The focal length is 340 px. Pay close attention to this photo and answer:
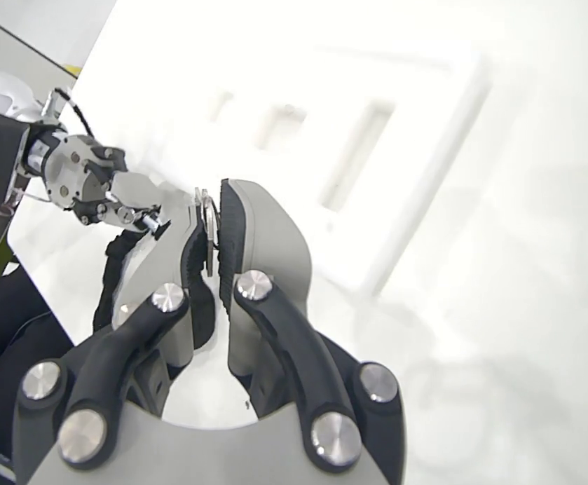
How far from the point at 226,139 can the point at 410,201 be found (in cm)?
19.5

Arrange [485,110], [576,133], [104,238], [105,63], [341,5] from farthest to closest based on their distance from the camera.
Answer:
[105,63] > [104,238] > [341,5] > [485,110] > [576,133]

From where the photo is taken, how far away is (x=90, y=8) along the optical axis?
1934 millimetres

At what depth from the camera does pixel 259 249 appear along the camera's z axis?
0.101m

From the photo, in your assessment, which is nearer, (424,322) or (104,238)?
(424,322)

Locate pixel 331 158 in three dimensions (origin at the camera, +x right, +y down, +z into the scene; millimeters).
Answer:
(31, -72, 295)

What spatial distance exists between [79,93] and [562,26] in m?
0.713

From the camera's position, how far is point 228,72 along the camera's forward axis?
360mm

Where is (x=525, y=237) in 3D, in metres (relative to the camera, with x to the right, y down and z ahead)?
(0.158, -0.004, 0.260)

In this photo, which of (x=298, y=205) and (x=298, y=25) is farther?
(x=298, y=25)

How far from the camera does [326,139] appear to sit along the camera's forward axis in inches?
11.83

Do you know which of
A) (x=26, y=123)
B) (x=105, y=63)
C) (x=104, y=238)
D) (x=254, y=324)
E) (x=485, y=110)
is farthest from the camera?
(x=105, y=63)

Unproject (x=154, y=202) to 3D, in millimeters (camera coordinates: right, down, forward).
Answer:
(-133, -37, 297)

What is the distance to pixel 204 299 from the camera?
1.143 feet

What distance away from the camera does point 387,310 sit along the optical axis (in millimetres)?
290

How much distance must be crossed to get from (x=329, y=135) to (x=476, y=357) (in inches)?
7.91

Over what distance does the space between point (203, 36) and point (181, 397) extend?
0.466m

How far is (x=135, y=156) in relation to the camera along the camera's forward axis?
45.6 cm

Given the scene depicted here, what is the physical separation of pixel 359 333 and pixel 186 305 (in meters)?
0.233

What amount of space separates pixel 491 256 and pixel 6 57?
6.657 ft

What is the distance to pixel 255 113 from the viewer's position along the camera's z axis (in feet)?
1.105

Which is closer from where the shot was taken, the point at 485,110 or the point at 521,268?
the point at 521,268

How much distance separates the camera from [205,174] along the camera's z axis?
34.7cm
